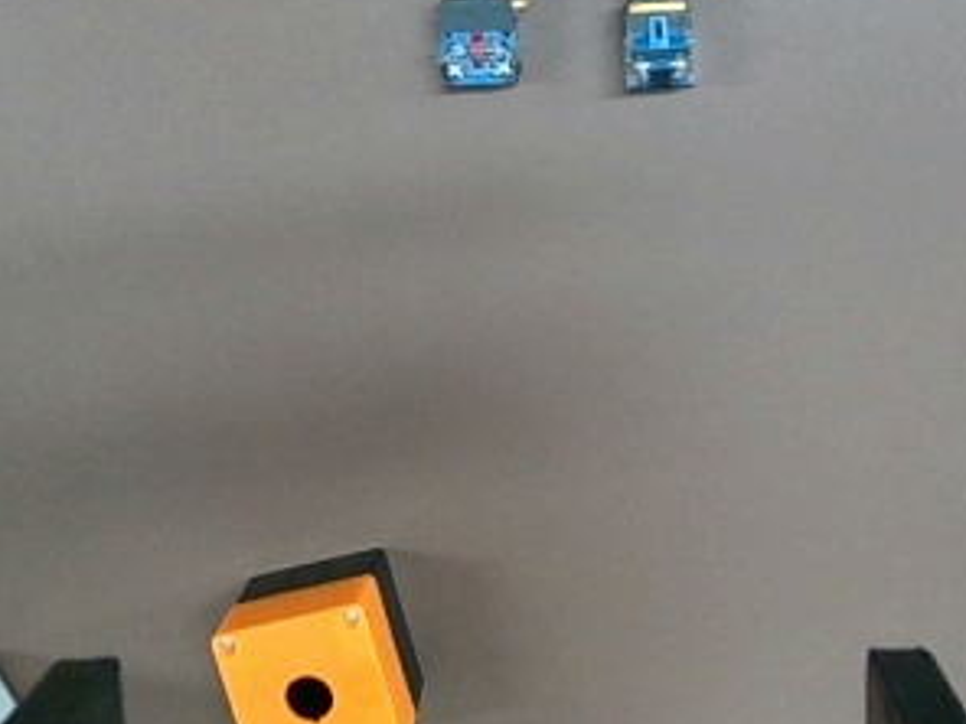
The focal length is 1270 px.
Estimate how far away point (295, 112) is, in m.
0.59
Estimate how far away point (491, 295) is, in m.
0.60
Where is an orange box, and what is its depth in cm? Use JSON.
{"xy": [314, 644], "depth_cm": 56.7}
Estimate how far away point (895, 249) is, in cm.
59.4
